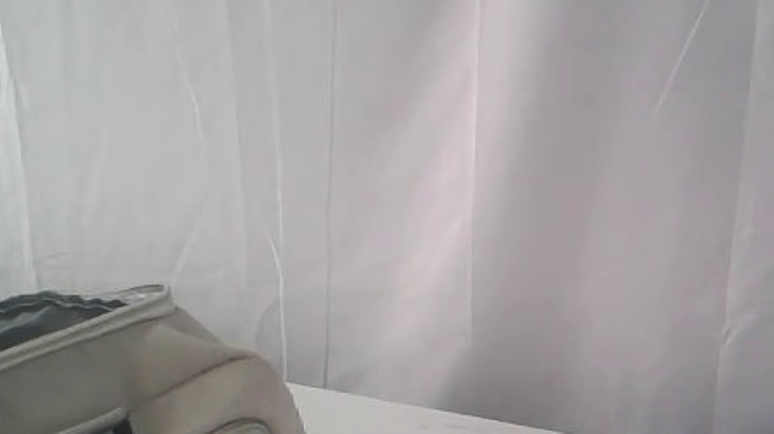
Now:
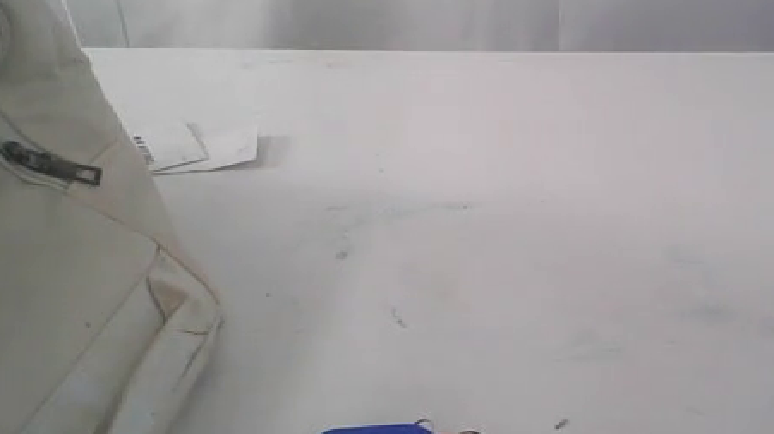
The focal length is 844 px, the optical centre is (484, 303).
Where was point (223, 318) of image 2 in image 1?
out of view
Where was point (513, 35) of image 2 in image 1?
[667, 433]
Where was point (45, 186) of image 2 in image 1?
out of view
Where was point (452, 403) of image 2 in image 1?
out of view
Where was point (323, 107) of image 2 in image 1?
out of view
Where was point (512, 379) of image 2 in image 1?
out of view
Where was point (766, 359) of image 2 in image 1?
out of view
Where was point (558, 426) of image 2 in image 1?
out of view
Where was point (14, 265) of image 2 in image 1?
out of view
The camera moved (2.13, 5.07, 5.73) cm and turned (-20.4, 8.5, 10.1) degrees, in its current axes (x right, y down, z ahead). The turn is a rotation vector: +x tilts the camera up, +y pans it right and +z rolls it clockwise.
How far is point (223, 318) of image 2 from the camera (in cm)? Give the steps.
In image 1: out of view, so can't triangulate
Depth ≈ 40.8 cm
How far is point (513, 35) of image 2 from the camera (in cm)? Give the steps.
In image 1: (667, 433)
Lens distortion: small
With the camera's turn undone = (667, 433) rotated by (20.4, -8.5, -10.1) degrees = (533, 107)
Disparity in y = 107 - 35 = 72 px
Pixels from centre = 107 - 303 = -196 px
Depth = (focal length · move down - pixels from centre · move ahead) / disparity = (844 · 5.07 - (-196) · 5.73) / 72 = (4279.08 - (-1123.08)) / 72 = 5402.16 / 72 = 75.0 cm
